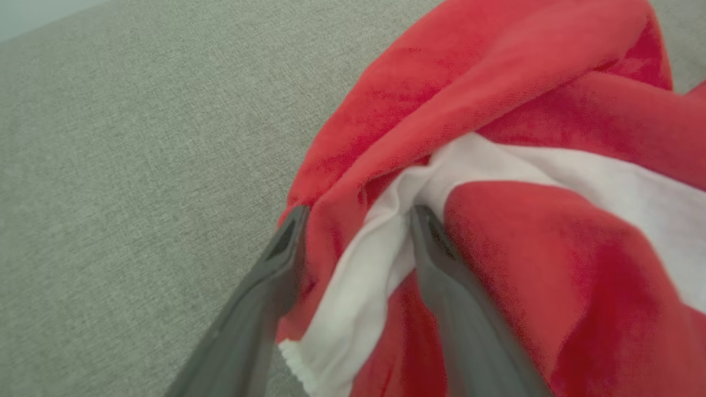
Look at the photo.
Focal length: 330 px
From the surface at [222, 60] to the surface at [11, 300] it is 5.7 in.
The distance from the camera to the surface at [255, 217] is 5.5 in.
The distance from the camera to the surface at [11, 300] is 4.9 in.
Between the surface at [212, 161] and the surface at [98, 286], the one that lies farther from the camera is the surface at [212, 161].
The distance between the lens and the surface at [267, 122] is 6.3 in.
The surface at [222, 60] sits 7.2 in from the camera.
The depth of the surface at [197, 153] is 6.0 in.
Between the surface at [255, 217] and the surface at [212, 161], the distance is 1.4 in.
